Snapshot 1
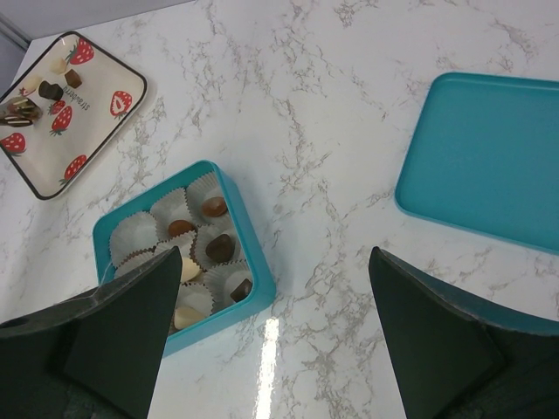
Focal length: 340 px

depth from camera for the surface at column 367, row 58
~46.1 centimeters

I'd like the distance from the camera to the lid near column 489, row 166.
~35.7 centimeters

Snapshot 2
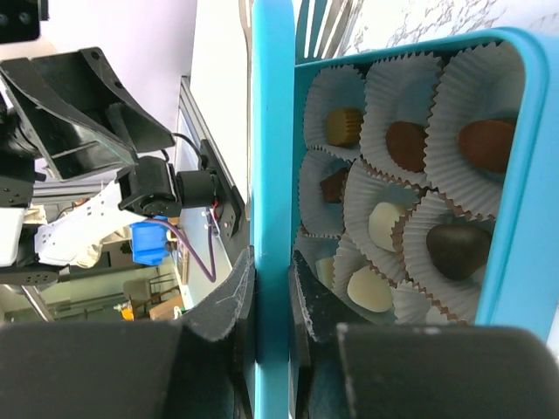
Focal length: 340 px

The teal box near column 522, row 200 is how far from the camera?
~12.0 centimeters

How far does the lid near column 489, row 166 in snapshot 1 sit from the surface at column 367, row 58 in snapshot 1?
~21.7 centimeters

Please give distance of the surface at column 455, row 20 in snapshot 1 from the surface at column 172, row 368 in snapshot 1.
~55.6 centimeters

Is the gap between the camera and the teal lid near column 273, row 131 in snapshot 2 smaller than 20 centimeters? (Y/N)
Y

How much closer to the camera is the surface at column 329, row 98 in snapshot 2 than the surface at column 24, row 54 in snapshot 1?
53.9 centimeters

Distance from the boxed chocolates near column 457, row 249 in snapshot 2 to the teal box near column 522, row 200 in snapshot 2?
~6.6 centimeters

